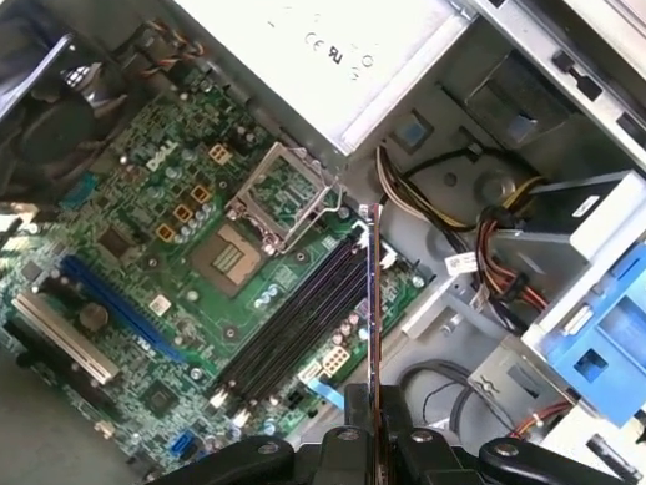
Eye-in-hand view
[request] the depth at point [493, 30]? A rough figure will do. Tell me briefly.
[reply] 20 centimetres or so.
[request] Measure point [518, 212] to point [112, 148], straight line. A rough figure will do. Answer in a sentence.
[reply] The distance is about 28 centimetres.
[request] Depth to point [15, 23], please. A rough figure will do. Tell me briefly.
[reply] Estimated at 21 centimetres.
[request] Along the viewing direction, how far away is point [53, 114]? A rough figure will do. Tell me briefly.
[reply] Around 24 centimetres.
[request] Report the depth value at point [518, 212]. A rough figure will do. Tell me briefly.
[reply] Estimated at 30 centimetres.
